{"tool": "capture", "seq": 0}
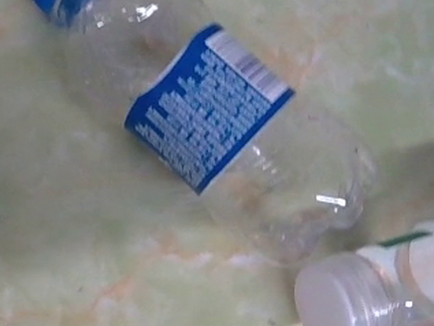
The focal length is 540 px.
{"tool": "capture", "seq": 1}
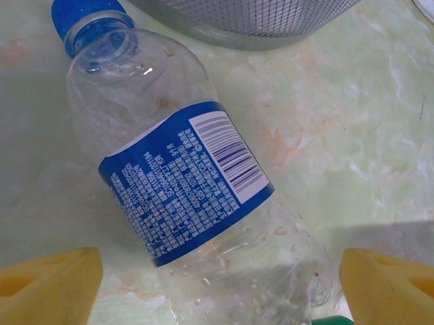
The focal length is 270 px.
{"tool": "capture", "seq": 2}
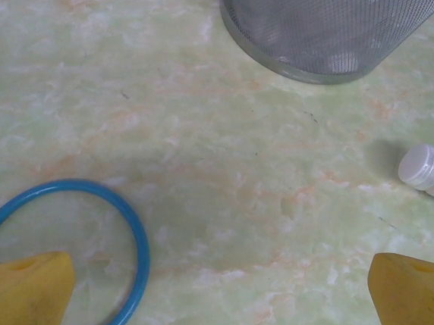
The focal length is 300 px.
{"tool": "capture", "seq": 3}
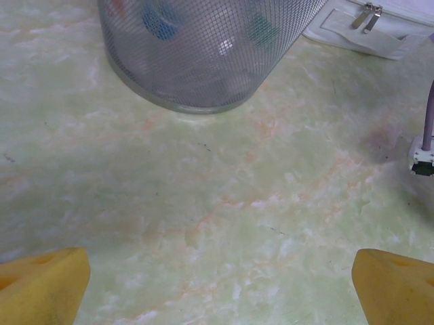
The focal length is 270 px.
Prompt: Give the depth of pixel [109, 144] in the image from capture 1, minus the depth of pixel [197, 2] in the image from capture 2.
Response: -25.7 cm

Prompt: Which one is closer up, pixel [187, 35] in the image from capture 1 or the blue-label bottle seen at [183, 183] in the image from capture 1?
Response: the blue-label bottle seen at [183, 183] in the image from capture 1

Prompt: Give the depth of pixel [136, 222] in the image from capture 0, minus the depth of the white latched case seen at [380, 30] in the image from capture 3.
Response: -19.7 cm

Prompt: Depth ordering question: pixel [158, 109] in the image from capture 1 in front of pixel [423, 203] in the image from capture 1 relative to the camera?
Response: yes

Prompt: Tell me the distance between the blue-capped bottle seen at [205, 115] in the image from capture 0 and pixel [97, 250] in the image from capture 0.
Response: 7.4 cm

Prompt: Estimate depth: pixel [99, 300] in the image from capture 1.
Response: 12.0 cm

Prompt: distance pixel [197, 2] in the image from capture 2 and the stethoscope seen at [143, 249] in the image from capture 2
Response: 28.4 cm

